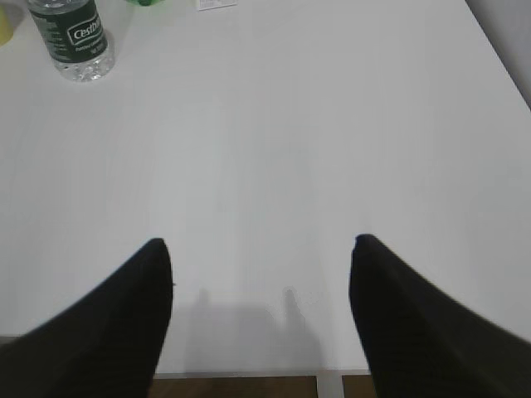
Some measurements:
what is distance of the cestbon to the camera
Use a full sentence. The camera sees the cestbon at a depth of 37.6 cm.
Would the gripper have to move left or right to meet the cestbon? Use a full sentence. For alignment with the cestbon, the direction of travel is left.
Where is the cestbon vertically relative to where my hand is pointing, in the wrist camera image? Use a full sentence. The gripper's vertical error to the cestbon, expressed in its own frame, is 3.8 cm up.
